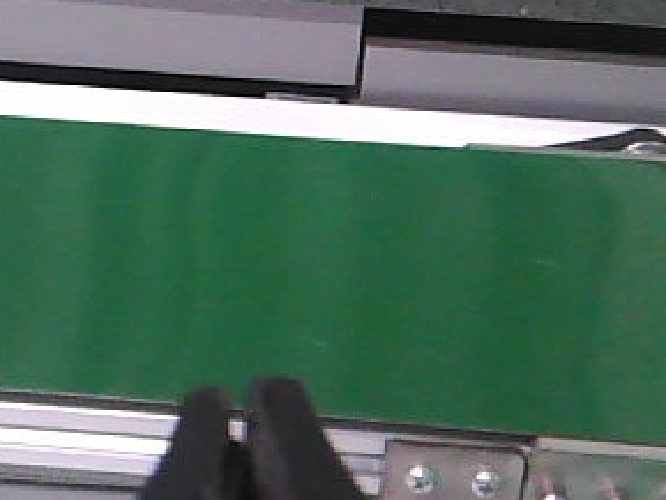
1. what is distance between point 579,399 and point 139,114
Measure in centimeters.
It's about 34.4 centimeters.
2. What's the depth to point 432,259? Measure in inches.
The depth is 13.8 inches.
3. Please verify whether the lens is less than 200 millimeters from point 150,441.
no
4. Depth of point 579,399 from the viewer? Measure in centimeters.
Its depth is about 29.9 centimeters.
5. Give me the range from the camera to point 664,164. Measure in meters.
About 0.415 meters from the camera.
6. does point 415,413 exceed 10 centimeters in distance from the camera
yes
